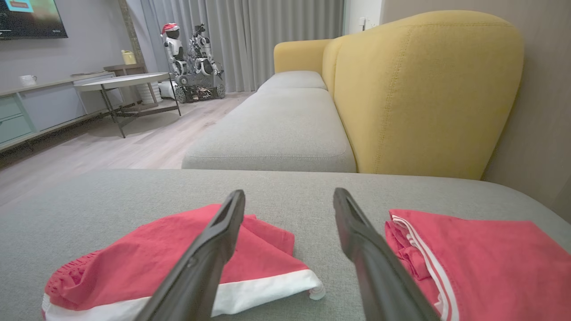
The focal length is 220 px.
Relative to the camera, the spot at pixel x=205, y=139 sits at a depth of 0.75 m.
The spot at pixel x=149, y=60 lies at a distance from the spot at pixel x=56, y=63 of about 1.41 m.
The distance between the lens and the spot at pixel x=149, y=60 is 3.30 m.
